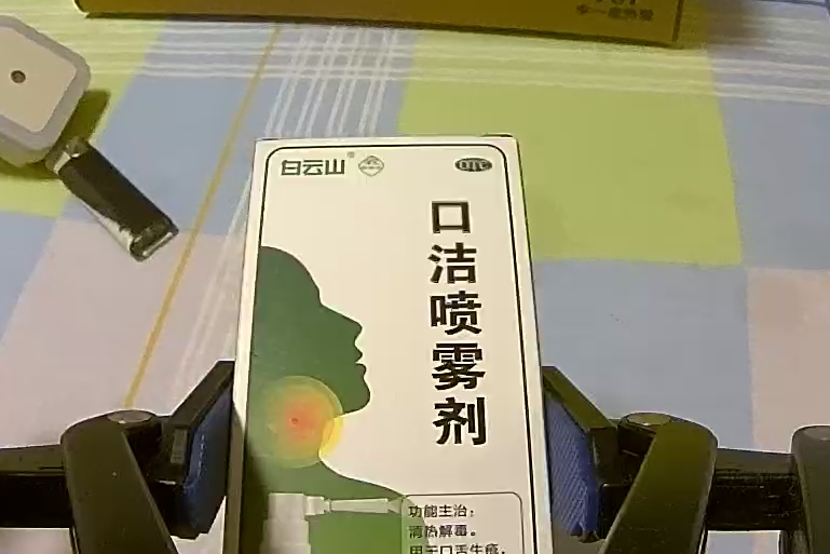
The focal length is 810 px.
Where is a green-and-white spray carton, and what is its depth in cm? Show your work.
Pixel: (390, 361)
Edge pixels: (233, 380), (540, 374)
Size in pixels = √((540 - 233)² + (380 - 374)²) = 307 px
Actual size ≈ 4.9 cm
Distance from the camera = focal length × actual size / size in pixels = 810 × 4.9 / 307 = 12.9 cm
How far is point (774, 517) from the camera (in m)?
0.08
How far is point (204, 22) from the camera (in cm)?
43.1
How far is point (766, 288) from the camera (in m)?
0.28
